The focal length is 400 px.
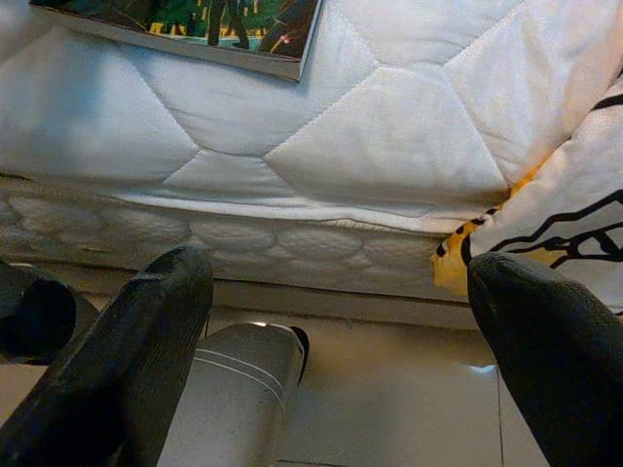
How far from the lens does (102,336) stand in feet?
0.203

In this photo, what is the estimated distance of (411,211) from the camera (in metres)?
0.273

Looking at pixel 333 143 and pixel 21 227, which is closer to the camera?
pixel 333 143

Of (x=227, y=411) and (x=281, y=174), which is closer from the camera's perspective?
(x=227, y=411)

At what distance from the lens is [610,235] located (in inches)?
9.62

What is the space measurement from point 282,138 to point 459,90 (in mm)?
103

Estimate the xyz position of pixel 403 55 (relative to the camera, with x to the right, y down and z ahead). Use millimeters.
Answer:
(51, -96, 214)

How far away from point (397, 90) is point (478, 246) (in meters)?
0.117

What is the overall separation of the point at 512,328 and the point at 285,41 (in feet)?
0.606

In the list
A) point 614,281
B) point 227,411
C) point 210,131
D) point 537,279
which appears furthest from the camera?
point 614,281

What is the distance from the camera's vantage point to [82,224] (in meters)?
0.358

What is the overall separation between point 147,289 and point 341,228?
0.238 metres

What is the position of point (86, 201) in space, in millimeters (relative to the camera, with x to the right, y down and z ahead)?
(-177, -23, 311)

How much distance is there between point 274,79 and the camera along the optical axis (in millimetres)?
217

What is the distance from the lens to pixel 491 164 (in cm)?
23.2

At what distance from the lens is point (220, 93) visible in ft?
0.723

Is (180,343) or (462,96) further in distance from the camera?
(462,96)

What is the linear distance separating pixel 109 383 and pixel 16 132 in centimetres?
24.9

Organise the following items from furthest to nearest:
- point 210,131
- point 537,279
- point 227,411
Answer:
point 210,131, point 227,411, point 537,279

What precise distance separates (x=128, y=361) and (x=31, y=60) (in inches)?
9.46

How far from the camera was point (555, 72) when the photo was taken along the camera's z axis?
0.212 m

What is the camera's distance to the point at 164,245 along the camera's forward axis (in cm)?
38.2

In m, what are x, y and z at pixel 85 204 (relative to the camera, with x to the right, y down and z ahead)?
(-0.181, -0.021, 0.316)
